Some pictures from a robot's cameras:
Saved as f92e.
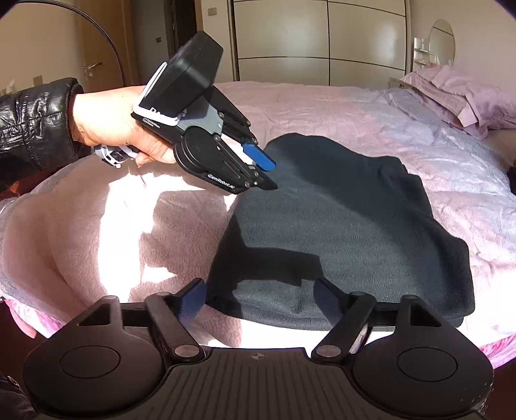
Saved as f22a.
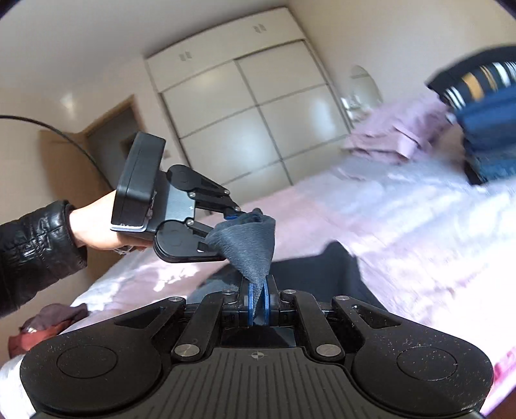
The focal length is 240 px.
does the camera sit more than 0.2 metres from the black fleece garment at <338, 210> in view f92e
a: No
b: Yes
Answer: b
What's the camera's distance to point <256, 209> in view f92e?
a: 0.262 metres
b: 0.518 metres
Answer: a
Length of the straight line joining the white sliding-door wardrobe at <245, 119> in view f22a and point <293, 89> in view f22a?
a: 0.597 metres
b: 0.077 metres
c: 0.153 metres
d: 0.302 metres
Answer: a
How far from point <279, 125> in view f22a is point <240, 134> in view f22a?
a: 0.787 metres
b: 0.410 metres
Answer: b
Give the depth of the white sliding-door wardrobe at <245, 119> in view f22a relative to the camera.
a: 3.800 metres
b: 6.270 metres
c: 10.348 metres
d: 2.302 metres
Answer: d
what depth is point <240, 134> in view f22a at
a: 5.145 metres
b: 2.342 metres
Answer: b
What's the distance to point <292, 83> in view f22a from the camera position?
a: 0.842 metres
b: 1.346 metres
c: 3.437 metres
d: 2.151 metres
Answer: d
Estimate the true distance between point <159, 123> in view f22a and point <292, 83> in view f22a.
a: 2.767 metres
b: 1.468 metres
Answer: b
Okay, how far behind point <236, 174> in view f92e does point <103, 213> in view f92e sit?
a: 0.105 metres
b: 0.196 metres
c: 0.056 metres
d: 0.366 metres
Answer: a
